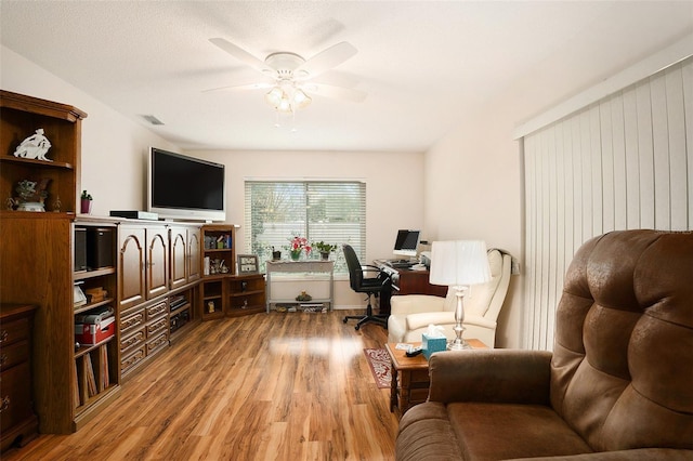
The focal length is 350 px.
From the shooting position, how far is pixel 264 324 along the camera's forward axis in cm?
447

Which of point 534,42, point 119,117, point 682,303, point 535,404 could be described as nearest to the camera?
point 682,303

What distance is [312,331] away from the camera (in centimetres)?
412

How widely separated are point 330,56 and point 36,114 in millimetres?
1876

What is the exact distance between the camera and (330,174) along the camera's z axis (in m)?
5.34

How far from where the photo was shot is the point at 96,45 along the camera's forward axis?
7.41 feet

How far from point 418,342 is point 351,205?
325 cm

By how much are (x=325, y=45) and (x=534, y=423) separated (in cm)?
230

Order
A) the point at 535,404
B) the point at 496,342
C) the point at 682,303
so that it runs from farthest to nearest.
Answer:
the point at 496,342, the point at 535,404, the point at 682,303

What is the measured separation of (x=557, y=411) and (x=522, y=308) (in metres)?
1.40

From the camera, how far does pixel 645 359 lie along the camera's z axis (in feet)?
3.32

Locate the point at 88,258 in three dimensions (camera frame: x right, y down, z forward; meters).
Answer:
(-1.79, 0.19, 2.41)

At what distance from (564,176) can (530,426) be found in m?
1.58

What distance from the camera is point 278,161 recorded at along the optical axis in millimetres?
5285

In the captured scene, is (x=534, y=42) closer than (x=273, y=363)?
Yes

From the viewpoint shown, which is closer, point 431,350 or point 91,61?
point 431,350

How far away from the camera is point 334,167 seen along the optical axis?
5.33 m

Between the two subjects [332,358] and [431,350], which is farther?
[332,358]

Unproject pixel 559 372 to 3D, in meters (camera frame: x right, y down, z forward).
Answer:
(0.85, 0.57, 1.39)

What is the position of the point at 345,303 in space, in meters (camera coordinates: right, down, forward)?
(-0.01, 1.12, 5.34)

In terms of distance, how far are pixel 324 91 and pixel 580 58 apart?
1638mm

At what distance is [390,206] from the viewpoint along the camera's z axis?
17.7 ft

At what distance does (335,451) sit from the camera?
6.07ft
